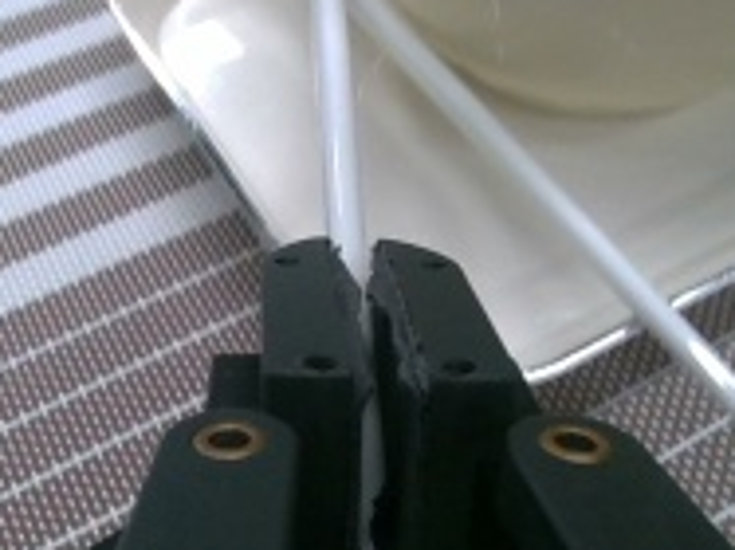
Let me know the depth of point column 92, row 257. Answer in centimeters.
17.4 cm, roughly.
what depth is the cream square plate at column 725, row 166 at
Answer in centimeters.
18.5 cm, roughly.
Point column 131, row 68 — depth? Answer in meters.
That's 0.208 m.
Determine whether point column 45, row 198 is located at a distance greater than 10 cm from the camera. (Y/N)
Y
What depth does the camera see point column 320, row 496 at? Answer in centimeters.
It's 8.5 cm away.
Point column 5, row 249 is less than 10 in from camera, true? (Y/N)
Y
